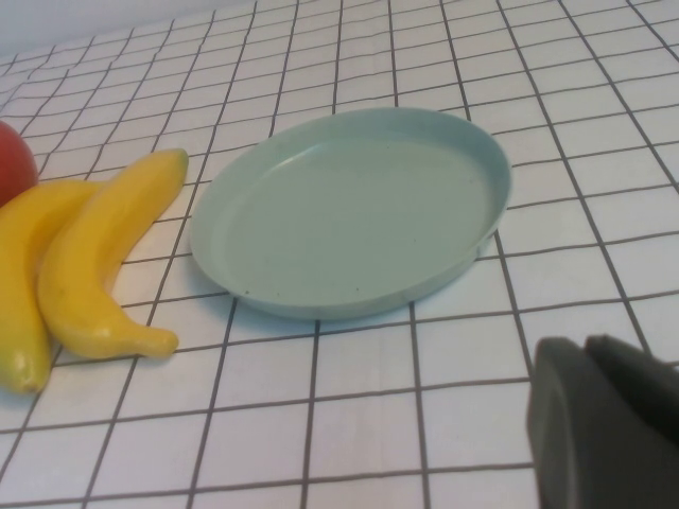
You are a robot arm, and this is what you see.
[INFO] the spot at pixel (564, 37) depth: 53.3cm
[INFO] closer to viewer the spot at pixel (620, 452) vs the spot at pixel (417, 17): the spot at pixel (620, 452)
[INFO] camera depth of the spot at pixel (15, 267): 37.3cm
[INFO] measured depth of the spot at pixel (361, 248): 37.9cm
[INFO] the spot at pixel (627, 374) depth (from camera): 9.8cm
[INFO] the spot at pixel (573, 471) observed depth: 6.5cm
